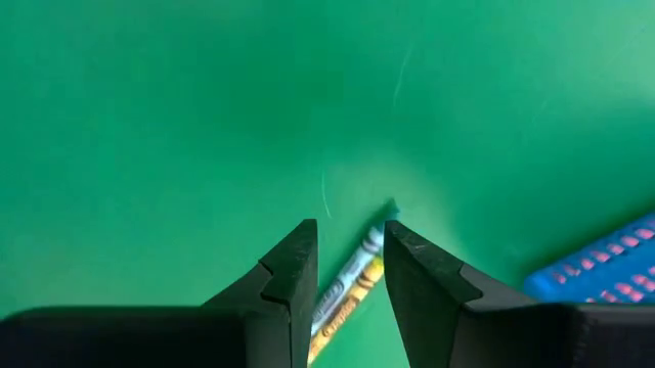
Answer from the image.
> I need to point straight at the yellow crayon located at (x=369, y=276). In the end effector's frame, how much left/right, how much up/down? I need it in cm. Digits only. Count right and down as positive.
(1.1, 4.3)
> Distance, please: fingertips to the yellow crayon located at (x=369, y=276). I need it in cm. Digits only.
5.8
